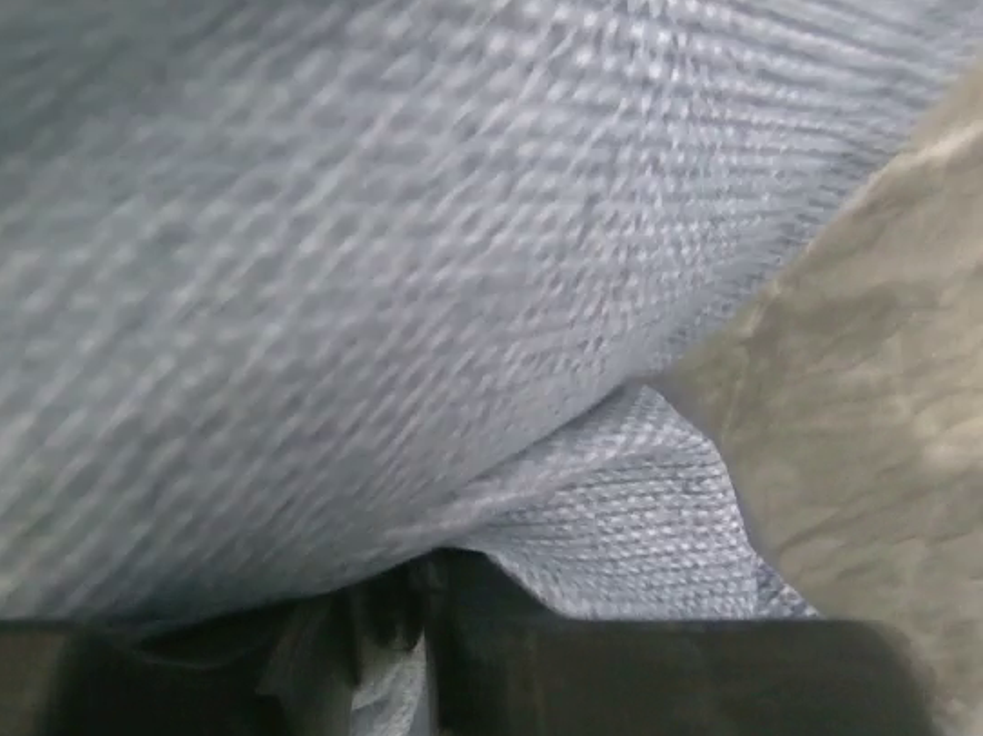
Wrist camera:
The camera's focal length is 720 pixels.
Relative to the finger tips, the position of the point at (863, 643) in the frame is lower.
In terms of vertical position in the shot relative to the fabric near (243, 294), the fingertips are further down.
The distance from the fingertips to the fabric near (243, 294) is 92 mm.
